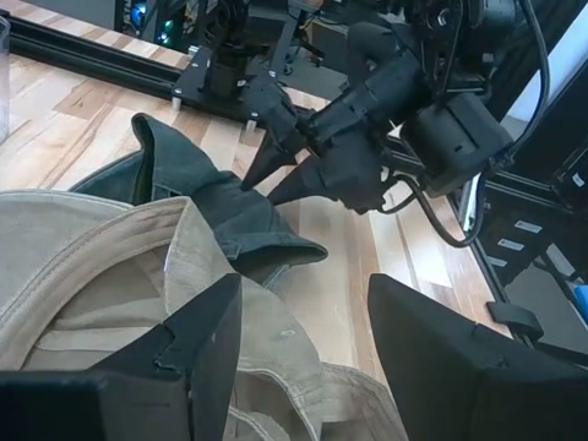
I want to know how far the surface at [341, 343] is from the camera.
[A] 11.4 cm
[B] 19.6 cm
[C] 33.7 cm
C
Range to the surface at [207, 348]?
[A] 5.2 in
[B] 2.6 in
B
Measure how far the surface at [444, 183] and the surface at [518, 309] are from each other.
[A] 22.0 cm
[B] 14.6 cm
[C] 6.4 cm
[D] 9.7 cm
A
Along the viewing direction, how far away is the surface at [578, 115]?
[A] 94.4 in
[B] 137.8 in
A
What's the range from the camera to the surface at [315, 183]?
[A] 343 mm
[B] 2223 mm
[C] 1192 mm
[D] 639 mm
A
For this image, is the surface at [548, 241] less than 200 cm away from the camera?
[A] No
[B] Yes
B
